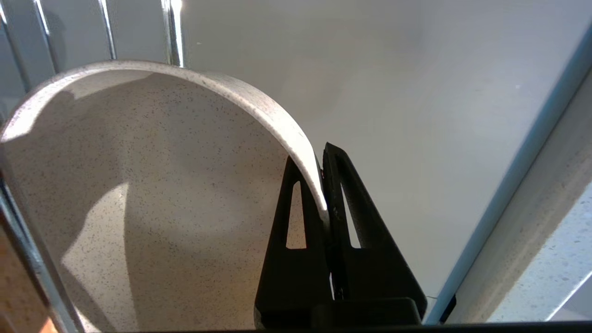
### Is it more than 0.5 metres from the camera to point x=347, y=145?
no

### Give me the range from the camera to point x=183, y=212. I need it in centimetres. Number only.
18

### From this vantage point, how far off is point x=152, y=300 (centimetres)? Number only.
17

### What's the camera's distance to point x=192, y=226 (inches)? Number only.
7

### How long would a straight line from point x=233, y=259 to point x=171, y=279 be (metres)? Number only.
0.04

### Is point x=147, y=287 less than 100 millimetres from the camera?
no

